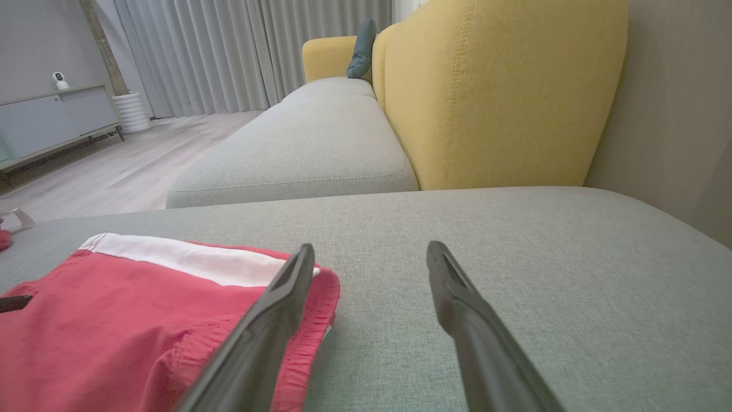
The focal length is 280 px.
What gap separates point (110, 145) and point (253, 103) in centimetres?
157.3

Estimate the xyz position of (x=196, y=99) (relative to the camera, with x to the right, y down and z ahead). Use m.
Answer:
(-2.101, -1.597, 3.430)

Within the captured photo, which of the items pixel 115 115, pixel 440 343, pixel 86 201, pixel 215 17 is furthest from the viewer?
pixel 215 17

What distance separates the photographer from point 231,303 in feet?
0.645

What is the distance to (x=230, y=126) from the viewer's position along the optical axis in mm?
2735

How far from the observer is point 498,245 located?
283mm

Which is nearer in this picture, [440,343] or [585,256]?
[440,343]

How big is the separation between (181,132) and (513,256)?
3.243 metres

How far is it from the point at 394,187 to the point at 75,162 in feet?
9.114

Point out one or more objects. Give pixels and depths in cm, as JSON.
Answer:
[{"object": "yellow backrest", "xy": [498, 85], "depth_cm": 43.9}, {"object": "shorts", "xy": [114, 308], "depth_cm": 21.4}]

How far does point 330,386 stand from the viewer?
17.3 cm

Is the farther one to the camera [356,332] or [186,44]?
[186,44]

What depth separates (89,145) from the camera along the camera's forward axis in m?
2.556

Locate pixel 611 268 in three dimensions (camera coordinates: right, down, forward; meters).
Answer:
(0.221, 0.036, 0.248)

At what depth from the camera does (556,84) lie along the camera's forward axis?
17.11 inches

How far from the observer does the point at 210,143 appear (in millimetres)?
2266

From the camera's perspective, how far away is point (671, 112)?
390mm

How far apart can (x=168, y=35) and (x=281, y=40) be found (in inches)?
49.59
